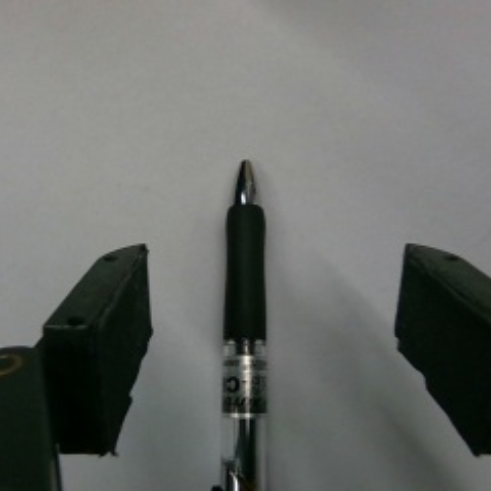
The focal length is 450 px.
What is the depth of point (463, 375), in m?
0.073
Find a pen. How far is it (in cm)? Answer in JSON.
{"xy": [242, 393], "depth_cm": 11.1}
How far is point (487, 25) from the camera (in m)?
0.156
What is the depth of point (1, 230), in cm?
13.8
